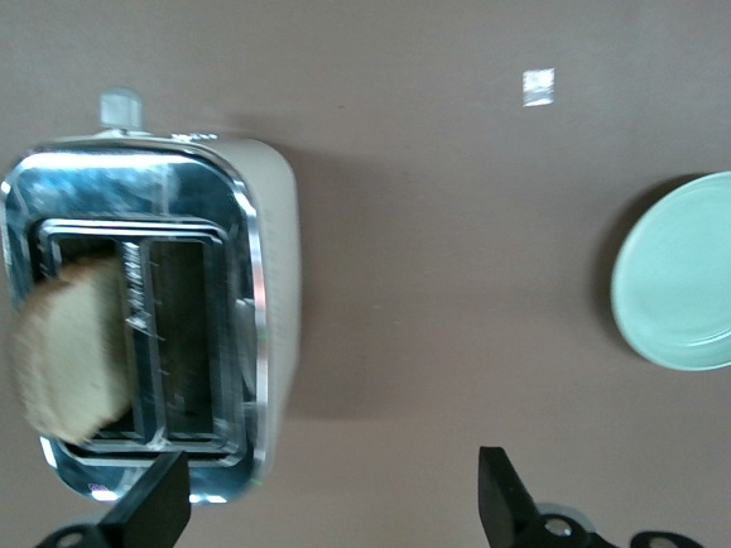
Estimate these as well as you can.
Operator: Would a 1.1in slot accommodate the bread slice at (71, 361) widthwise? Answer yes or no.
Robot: no
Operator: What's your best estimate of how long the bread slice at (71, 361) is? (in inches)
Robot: 4.1
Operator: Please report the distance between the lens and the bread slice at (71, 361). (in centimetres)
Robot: 27.5
